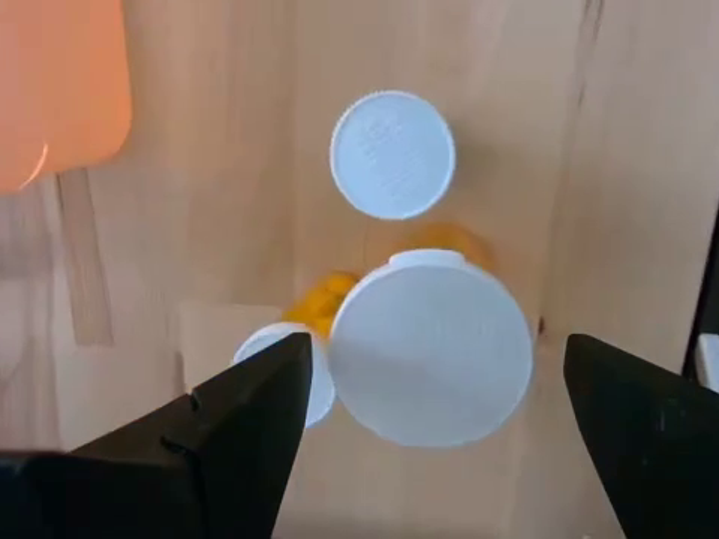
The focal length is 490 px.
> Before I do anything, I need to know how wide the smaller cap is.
26 mm.
